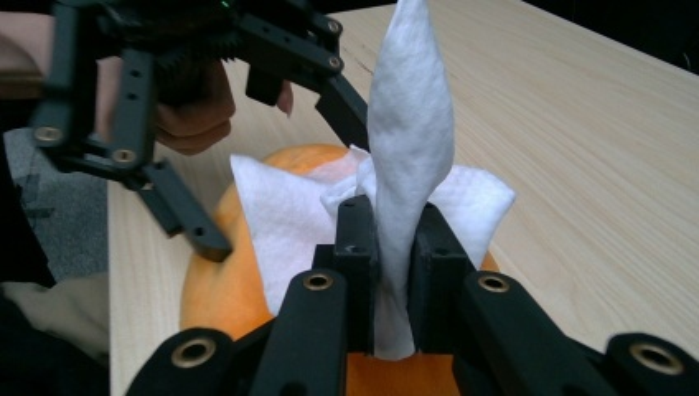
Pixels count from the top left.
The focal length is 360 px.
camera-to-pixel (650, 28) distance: 125.8 cm.
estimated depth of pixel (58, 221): 112.2 cm.
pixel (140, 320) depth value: 19.5 cm.
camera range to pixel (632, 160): 29.6 cm.
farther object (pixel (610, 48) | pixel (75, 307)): Pixel (610, 48).
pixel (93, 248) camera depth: 105.2 cm.
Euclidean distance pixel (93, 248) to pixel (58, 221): 19.0 cm.
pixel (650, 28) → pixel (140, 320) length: 171.9 cm.
